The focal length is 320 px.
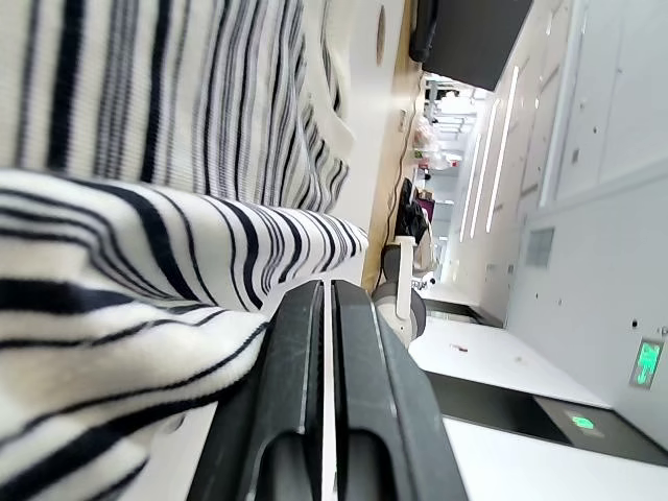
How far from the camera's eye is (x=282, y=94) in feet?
0.41

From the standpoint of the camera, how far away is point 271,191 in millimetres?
126

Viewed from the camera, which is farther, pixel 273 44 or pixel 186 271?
pixel 273 44

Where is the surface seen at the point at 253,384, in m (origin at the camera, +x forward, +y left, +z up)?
(0.064, 0.016, -0.023)

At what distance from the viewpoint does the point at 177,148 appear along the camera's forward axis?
8.8cm

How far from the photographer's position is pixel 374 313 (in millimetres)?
79

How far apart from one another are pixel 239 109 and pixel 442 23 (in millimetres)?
942

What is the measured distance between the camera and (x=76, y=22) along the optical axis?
0.201 feet

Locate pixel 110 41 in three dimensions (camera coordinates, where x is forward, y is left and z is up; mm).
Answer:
(68, 48, 50)

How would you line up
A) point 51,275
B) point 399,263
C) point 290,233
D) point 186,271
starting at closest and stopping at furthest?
point 51,275 → point 186,271 → point 290,233 → point 399,263

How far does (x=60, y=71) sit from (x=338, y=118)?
0.435 feet

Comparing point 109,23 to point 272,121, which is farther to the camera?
point 272,121

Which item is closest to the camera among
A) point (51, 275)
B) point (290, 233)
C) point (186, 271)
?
point (51, 275)

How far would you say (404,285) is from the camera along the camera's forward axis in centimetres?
58.0

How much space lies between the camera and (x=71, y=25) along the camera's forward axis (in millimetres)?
60

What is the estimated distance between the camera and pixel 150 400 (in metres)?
0.06

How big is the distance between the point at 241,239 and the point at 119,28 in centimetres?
5.4

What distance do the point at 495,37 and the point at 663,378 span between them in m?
2.40

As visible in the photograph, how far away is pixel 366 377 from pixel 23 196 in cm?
7.1

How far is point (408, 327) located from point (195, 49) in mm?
524

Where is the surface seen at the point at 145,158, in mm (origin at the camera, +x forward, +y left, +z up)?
(80, 47, 28)

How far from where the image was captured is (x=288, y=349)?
0.07 meters

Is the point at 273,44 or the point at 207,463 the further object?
the point at 273,44
